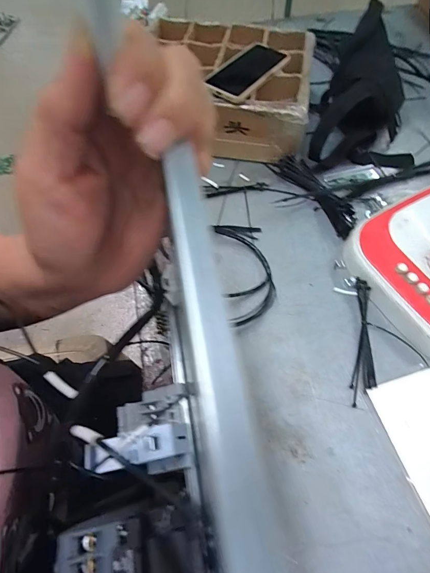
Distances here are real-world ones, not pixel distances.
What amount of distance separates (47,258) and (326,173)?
538 mm

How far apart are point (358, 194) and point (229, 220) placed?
0.766ft

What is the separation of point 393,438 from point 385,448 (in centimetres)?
1.5

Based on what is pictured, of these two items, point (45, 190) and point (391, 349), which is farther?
point (391, 349)

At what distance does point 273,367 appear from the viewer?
39.0 cm

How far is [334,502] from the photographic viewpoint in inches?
12.57

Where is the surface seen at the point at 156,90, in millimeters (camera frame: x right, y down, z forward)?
(-22, -76, 119)

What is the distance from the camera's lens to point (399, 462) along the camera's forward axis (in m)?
0.335

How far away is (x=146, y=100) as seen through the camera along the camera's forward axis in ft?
0.376

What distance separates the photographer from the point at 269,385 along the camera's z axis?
379 mm

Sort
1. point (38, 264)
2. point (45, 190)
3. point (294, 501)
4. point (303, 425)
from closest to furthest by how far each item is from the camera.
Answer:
point (45, 190) → point (38, 264) → point (294, 501) → point (303, 425)

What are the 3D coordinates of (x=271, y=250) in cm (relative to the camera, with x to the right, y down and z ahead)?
(9.3, -5.9, 48.7)

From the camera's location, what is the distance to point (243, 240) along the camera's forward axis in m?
0.485

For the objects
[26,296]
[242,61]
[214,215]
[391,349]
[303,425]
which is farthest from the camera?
[242,61]

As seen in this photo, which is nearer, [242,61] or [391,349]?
[391,349]

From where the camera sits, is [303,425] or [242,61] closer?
[303,425]

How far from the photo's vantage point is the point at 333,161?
588 millimetres

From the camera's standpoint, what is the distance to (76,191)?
0.454 feet

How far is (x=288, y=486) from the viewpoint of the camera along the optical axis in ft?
1.072

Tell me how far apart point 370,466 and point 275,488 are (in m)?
0.111

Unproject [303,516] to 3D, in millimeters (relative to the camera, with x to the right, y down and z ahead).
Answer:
(94, 244, 314)

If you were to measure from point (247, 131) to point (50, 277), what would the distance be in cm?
47.4

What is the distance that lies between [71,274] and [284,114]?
47.2 cm
